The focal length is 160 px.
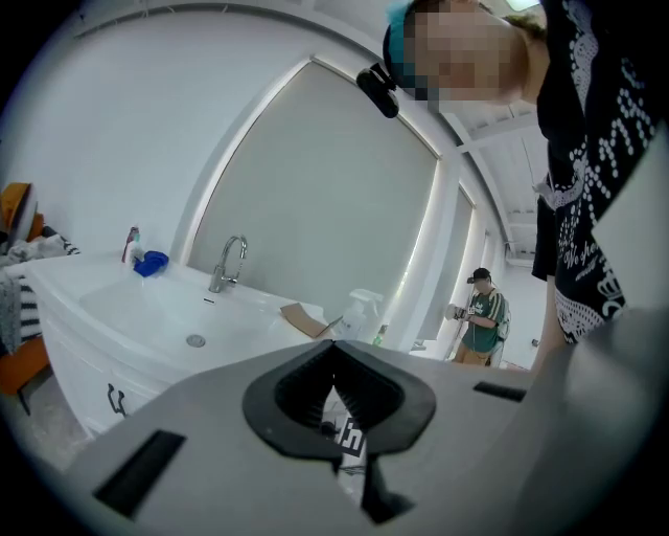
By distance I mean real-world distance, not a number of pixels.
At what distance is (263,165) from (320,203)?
0.408 m

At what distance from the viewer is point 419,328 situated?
1.261 m

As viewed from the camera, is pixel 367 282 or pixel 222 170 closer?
pixel 222 170

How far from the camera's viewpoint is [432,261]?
121.3 cm

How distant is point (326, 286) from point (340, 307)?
0.662 feet

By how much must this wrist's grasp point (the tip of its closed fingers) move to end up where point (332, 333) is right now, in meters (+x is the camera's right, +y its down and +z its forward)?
(-0.010, 0.236, 0.514)

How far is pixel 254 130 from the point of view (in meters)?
0.714

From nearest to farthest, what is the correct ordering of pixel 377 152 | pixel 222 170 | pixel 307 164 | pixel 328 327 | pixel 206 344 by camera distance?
pixel 206 344 → pixel 328 327 → pixel 222 170 → pixel 307 164 → pixel 377 152

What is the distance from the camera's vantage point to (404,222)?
1.258 metres

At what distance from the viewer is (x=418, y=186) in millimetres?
1285

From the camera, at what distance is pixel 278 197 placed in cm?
84.2

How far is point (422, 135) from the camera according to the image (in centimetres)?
121.9

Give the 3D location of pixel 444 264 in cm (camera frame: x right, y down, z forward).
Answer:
(128.4, 0.0, 159.0)

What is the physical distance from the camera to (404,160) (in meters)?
1.180

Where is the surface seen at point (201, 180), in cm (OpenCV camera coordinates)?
(-61.7, -39.1, 55.2)

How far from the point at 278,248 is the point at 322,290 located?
39.4cm

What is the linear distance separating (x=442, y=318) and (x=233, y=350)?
2.250m

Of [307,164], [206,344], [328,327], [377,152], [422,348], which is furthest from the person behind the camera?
[422,348]

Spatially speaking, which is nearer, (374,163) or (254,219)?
(254,219)

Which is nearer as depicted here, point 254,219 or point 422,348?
point 254,219

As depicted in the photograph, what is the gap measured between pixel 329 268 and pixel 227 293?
0.626 meters

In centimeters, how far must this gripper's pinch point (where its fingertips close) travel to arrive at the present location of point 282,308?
61.1

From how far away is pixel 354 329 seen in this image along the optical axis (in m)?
0.401

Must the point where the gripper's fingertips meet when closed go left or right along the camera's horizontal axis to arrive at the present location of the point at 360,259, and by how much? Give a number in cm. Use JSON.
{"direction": "right", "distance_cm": 18.6}

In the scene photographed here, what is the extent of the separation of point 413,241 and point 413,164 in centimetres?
72.6

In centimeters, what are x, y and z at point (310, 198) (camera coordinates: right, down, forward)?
(-13.7, -40.6, 91.9)

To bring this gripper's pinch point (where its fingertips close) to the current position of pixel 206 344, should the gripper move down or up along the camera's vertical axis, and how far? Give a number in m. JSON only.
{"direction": "down", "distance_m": 0.174}
